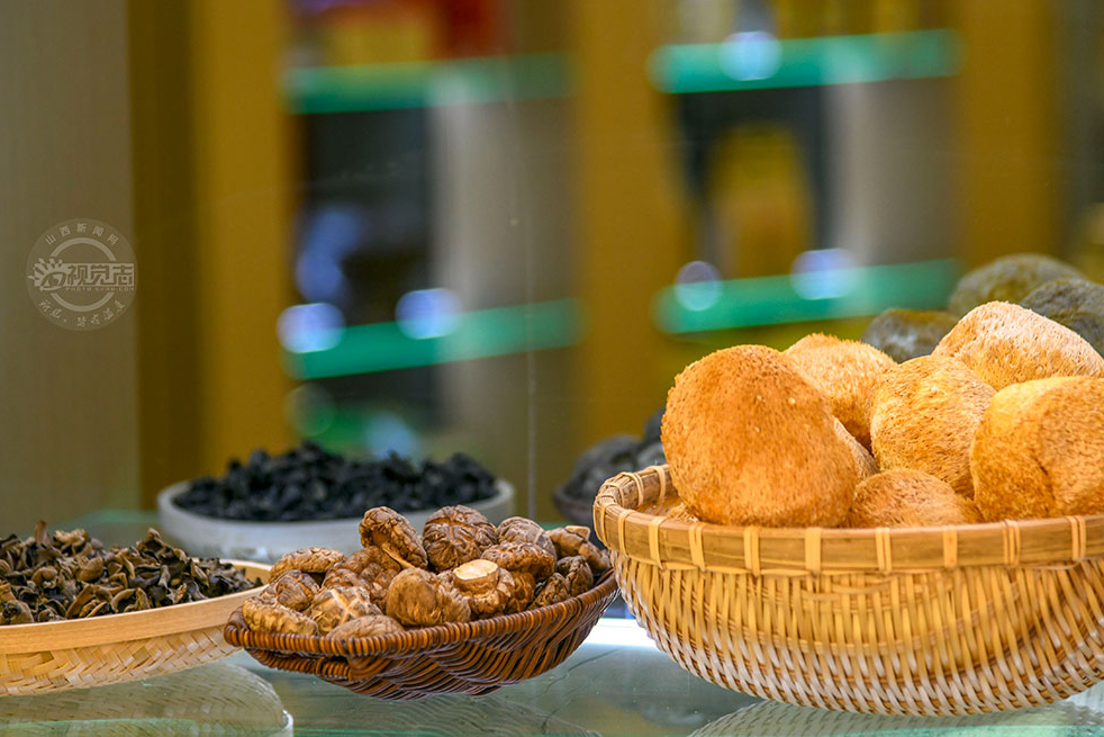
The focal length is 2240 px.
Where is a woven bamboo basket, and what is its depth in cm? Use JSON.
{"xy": [906, 598], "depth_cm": 97.3}
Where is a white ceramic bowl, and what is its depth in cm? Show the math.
Location: (283, 533)
Opposite edges: (162, 533), (509, 514)
Apparent size = √((509 - 162)² + (533 - 514)²) = 348 px
True size ≈ 20.4 cm
Distance from the camera = focal length · true size / apparent size = 2240 · 20.4 / 348 = 131.3 cm
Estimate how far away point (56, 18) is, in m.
1.462
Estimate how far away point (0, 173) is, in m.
1.396
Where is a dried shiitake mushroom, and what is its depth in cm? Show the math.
Location: (425, 600)
Opposite edges: (387, 591), (469, 610)
Apparent size = √((469 - 387)² + (610 - 591)²) = 84 px
True size ≈ 3.8 cm
Distance from the camera = focal length · true size / apparent size = 2240 · 3.8 / 84 = 101.3 cm
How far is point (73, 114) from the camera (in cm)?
146.8
